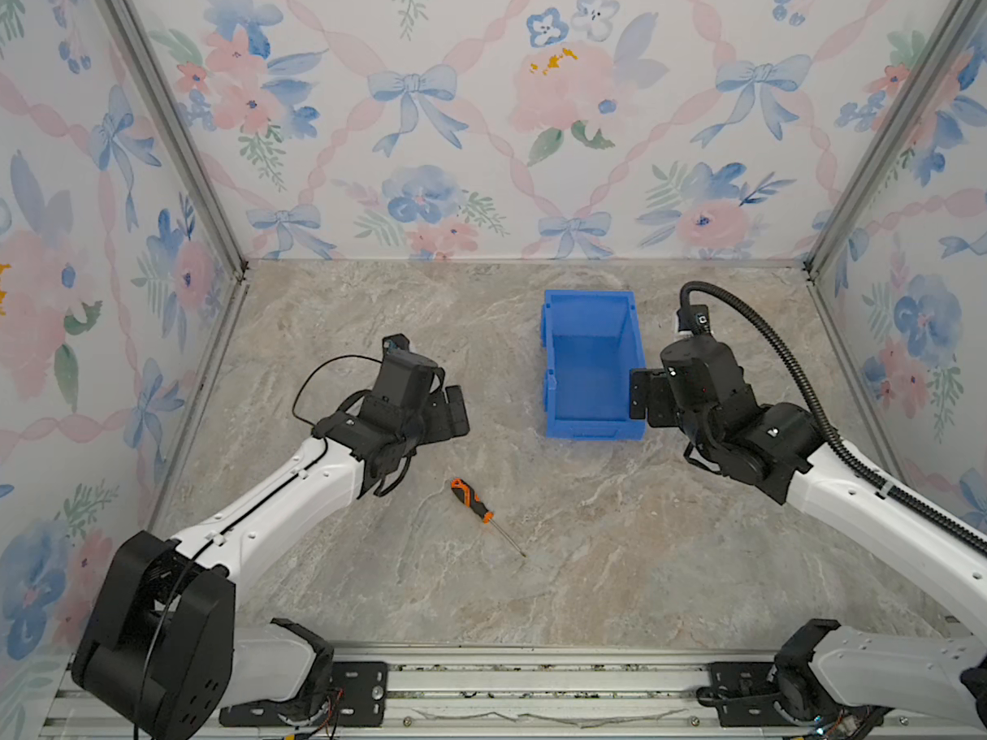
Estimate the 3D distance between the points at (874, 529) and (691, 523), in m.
0.433
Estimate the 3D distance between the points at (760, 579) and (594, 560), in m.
0.231
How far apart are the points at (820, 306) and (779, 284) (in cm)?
9.1
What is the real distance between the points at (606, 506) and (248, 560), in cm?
58.3
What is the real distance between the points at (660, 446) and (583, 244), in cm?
45.0
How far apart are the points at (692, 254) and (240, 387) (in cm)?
90.8
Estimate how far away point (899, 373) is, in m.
1.019
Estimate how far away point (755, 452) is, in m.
0.550
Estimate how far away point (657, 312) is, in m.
1.151
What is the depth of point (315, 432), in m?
0.605
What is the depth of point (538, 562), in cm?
86.2
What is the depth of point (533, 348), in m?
1.093
